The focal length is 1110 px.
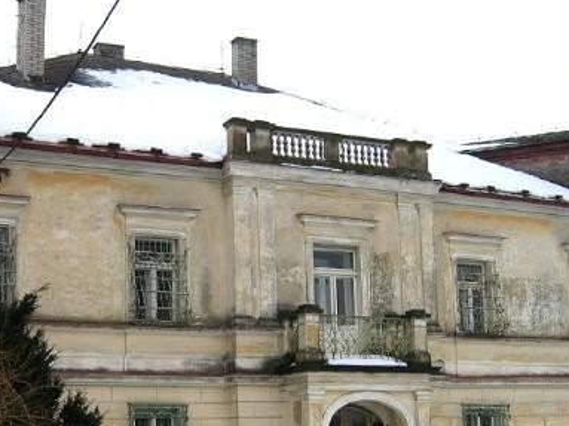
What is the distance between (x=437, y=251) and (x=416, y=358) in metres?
2.97

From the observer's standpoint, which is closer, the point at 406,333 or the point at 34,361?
the point at 34,361

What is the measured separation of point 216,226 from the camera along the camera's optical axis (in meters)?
21.3

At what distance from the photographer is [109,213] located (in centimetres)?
2043

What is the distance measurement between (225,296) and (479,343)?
6.01 metres

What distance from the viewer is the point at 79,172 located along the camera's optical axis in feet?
66.5

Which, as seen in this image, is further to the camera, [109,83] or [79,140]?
[109,83]

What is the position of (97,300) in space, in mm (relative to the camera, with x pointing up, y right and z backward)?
(-1592, -3400, -20038)

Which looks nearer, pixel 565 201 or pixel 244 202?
pixel 244 202

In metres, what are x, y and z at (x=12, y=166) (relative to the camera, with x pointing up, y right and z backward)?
(0.82, -4.85, -19.69)

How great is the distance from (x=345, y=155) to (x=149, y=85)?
18.2 ft

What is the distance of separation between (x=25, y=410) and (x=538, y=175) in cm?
1973

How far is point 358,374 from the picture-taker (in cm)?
2070

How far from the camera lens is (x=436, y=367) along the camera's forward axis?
867 inches

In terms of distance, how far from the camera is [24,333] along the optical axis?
15.8 metres

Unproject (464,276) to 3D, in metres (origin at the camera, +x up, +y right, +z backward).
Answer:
(-1.39, 3.89, -24.20)

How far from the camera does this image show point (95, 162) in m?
20.4

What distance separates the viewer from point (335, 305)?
22.2 m

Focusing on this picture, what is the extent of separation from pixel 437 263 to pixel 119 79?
27.4ft

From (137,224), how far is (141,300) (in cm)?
142

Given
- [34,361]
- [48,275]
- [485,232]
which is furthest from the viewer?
[485,232]

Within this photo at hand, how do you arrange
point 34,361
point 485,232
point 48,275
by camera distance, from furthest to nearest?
1. point 485,232
2. point 48,275
3. point 34,361

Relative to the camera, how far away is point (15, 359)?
14494 mm
